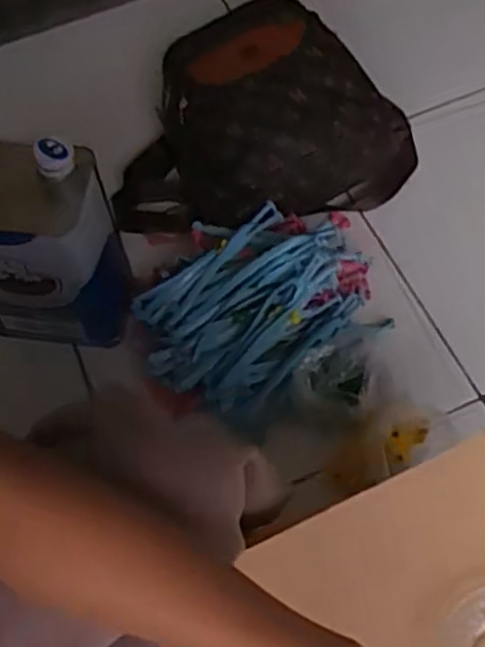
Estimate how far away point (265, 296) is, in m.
0.806
